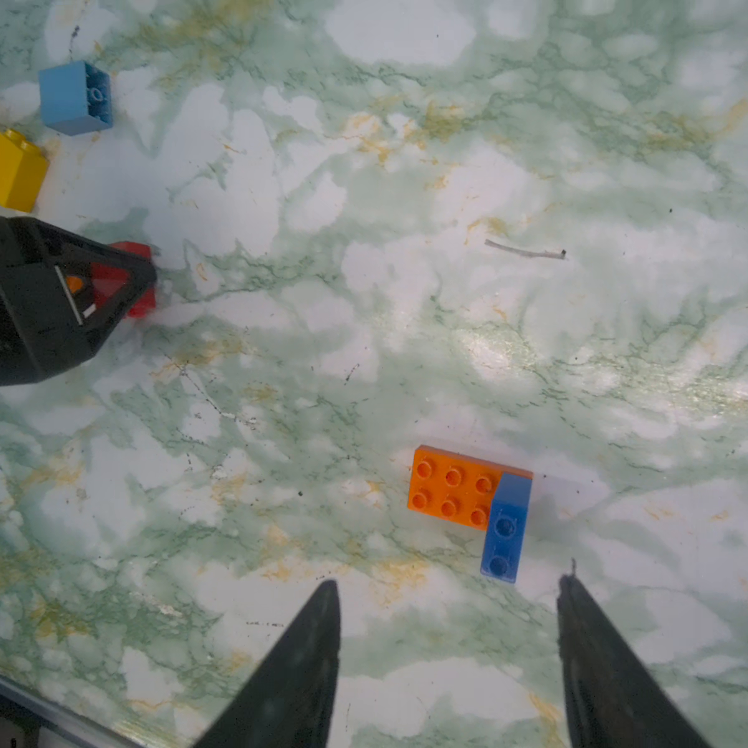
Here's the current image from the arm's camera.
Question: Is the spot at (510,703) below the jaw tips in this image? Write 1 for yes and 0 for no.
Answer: 1

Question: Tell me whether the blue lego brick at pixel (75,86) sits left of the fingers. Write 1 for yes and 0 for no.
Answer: 1

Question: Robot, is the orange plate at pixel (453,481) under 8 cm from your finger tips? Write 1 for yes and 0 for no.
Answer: 0

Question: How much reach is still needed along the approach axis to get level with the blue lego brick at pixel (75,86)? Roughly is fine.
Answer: Approx. 24 cm

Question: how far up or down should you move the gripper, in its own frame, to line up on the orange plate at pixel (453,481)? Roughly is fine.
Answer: 6 cm down

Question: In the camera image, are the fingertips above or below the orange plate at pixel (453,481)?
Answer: Below

